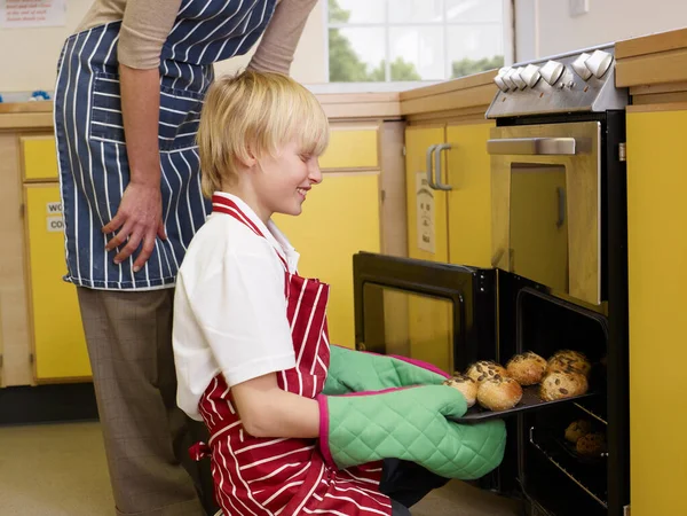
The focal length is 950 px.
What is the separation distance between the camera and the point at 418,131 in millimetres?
2494

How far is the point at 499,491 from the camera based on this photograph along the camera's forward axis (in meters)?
1.85

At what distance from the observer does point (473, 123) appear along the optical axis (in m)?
2.02

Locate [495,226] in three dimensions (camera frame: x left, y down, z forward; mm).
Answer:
(-281, -58, 1748)

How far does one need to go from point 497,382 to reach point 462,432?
103mm

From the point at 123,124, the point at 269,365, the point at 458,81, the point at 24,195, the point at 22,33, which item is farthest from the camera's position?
the point at 22,33

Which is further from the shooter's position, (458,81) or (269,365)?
(458,81)

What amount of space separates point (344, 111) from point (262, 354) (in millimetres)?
1555

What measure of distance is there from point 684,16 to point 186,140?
119 centimetres

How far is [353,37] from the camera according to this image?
3971mm

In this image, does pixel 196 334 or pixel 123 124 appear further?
pixel 123 124

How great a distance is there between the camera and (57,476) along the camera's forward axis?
2318 millimetres

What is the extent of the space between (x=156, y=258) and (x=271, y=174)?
1.48 feet

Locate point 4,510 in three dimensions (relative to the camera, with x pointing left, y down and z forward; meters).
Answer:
(0.76, 0.56, 2.11)

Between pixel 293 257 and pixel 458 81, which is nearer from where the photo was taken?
pixel 293 257

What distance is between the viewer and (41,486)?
2.25 metres

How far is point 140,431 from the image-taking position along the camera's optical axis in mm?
1756

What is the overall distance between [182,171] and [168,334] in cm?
30

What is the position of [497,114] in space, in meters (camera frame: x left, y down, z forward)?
(-0.28, -0.26, 1.71)

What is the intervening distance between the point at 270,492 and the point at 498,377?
1.25ft

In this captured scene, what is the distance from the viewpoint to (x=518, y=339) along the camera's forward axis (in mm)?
1710

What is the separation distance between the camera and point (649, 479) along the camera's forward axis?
4.29ft

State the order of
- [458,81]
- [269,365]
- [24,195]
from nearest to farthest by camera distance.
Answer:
[269,365], [458,81], [24,195]
